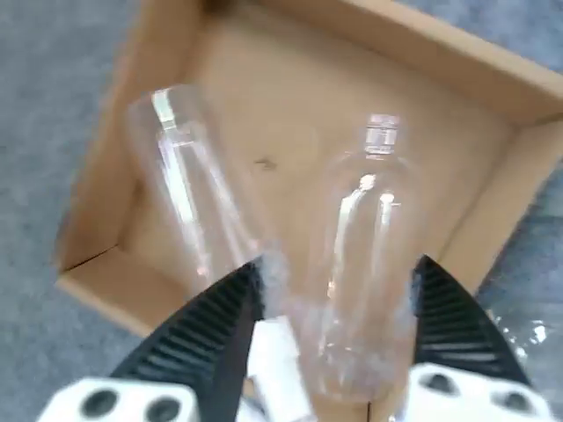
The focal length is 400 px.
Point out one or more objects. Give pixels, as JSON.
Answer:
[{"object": "cardboard box", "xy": [457, 71]}, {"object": "clear bottle", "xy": [365, 255]}]

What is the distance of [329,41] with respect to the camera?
174mm

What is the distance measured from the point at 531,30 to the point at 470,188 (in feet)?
0.220

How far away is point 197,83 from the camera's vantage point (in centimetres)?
18.8

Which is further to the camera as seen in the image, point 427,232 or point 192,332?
point 427,232

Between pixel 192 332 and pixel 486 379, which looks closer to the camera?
pixel 486 379

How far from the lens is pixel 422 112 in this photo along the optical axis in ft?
0.560

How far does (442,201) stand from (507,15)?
0.260 feet

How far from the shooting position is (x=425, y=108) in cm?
17.0

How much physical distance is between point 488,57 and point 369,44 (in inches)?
2.04

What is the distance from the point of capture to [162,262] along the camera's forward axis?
0.675ft

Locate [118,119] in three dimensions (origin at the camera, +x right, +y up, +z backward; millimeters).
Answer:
(-68, 38, -167)

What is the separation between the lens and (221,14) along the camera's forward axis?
0.592 ft

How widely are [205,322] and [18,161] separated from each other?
17.7 cm

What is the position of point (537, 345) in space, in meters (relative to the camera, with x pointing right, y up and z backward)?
(0.116, -0.061, -0.179)

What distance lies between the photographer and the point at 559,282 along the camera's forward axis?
0.173m

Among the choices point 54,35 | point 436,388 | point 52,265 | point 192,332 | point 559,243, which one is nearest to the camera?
point 436,388

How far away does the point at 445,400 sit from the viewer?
7.2 cm
